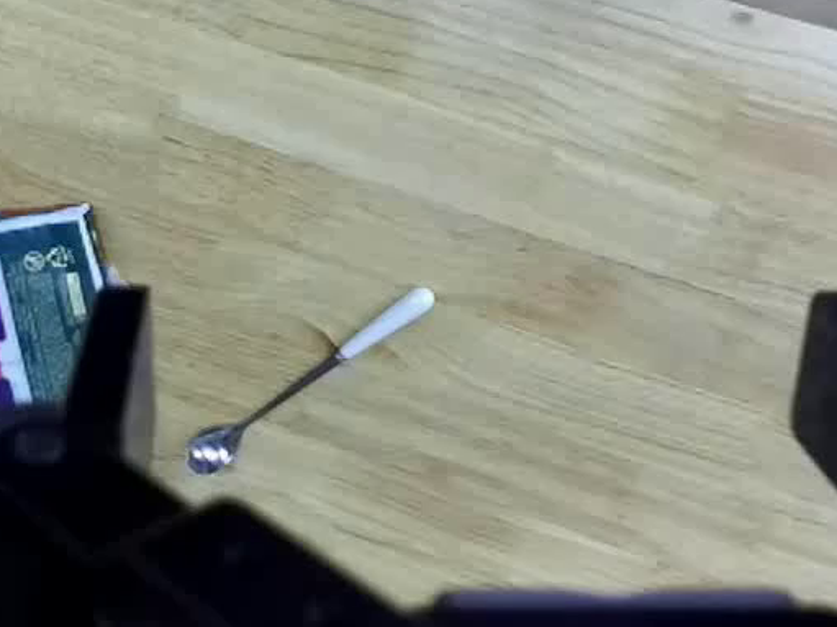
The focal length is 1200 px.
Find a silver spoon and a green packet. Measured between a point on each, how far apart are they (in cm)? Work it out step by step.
Silver spoon: at (312, 378), depth ≈ 66.9 cm
Green packet: at (12, 311), depth ≈ 67.2 cm
Gap in the image plane ≈ 17.2 cm
Depth gap = 67.2 - 66.9 = 0.3 cm
Total distance = √(gap in the image plane² + depth gap²) = √(17.2² + 0.3²) = 17.2 cm
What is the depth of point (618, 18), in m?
0.583
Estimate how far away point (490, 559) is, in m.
0.671
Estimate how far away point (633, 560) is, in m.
0.650
